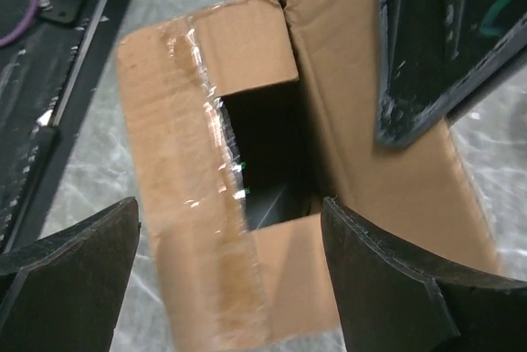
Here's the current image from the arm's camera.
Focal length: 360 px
From the wrist camera, does the box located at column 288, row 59 show up left or right of the gripper? Answer: The answer is right.
Along the direction of approach, how far does the box lie ahead of the tips? Answer: Something like 7.8 cm.
